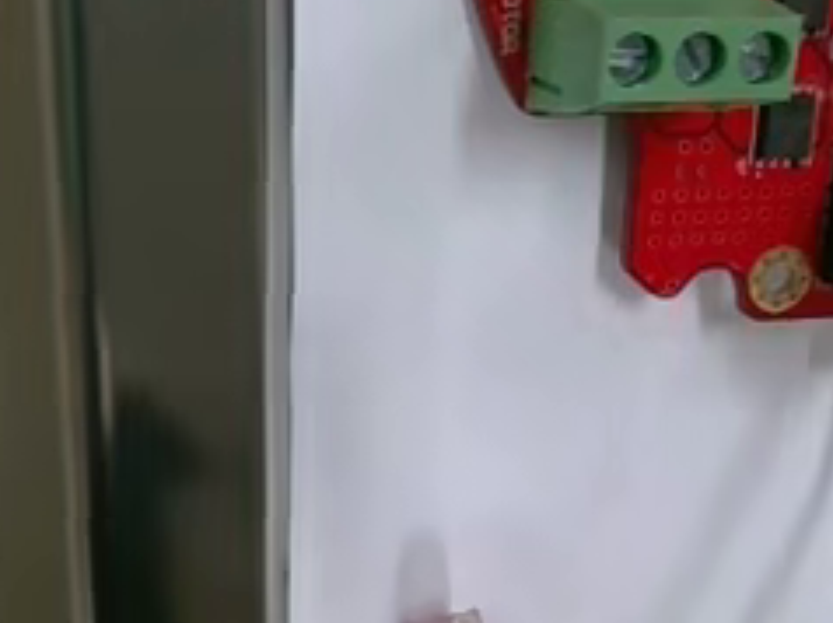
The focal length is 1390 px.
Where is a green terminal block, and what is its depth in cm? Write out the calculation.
Location: (659, 40)
Edge pixels: (530, 47), (796, 47)
Span in the image = 796 − 530 = 266 px
Actual span ≈ 2.2 cm
Distance = focal length × actual span / span in the image = 1390 × 2.2 / 266 = 11.5 cm
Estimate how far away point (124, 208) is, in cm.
9.2
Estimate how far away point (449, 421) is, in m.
0.128
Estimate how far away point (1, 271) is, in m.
0.107
